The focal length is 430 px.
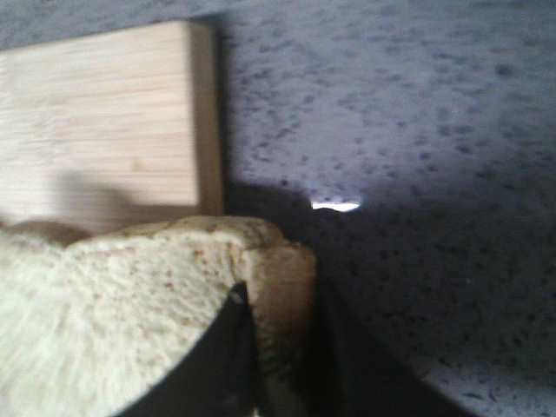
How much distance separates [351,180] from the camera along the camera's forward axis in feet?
0.422

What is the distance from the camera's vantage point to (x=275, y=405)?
9.5cm

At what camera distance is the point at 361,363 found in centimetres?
7.5

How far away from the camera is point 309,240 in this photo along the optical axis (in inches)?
5.40

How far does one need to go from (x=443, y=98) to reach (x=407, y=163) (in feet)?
0.064

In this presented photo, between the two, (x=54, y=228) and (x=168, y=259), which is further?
(x=54, y=228)

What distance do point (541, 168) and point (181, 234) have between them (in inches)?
3.71

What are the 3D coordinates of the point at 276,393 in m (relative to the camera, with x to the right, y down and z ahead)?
(0.000, 0.043, 0.095)

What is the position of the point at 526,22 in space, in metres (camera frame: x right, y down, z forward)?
(0.061, -0.043, 0.105)

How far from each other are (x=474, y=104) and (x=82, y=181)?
0.125m

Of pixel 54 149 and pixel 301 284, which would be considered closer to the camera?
pixel 301 284

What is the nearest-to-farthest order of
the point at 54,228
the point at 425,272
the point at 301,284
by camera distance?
the point at 301,284, the point at 425,272, the point at 54,228

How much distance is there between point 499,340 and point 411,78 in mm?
76

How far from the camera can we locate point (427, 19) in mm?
113

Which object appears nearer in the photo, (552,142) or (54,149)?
(552,142)

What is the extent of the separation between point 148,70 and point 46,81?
4.3 cm

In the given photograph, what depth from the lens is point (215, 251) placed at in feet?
0.364

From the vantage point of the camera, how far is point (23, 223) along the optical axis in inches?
6.15

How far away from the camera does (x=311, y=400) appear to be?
0.329 ft

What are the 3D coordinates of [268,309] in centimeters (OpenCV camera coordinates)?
(-0.2, 2.4, 9.4)

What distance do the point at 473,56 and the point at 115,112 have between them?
10.5 centimetres

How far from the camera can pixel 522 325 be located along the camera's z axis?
0.384 feet

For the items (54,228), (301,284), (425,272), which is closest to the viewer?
(301,284)
